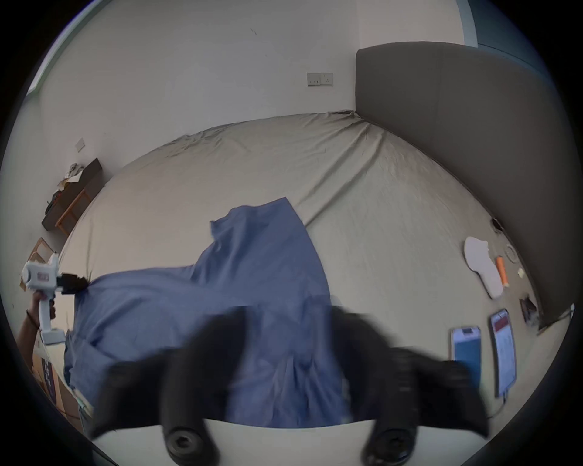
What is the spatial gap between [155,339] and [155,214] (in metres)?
0.35

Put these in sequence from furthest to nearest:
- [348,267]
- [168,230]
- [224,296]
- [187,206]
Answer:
[187,206] → [168,230] → [348,267] → [224,296]

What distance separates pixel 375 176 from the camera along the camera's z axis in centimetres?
41.0

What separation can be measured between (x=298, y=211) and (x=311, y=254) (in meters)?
0.10

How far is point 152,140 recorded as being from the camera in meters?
0.93

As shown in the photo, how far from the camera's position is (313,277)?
0.788 feet

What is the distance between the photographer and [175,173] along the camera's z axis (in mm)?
554

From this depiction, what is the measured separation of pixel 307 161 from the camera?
0.48m

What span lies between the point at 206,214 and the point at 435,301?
0.47 meters

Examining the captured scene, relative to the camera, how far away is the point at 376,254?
0.26 meters

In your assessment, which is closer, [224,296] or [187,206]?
[224,296]

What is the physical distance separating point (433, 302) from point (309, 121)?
3.229ft

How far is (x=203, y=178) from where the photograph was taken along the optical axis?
0.48 metres

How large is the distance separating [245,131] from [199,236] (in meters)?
0.73

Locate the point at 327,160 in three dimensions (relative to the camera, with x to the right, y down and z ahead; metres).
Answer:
(0.108, -0.219, 0.478)

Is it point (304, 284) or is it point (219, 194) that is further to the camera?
point (219, 194)

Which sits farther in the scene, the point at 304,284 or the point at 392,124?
the point at 392,124

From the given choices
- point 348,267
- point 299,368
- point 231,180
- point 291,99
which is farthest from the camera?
point 291,99

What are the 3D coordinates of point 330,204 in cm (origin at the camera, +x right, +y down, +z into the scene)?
(8.0, -5.8, 34.4)

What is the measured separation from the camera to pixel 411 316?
183 mm

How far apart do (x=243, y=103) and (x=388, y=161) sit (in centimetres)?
99.7

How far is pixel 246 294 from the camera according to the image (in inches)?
8.94

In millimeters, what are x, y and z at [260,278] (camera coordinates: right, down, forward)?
(-45, 66, 243)
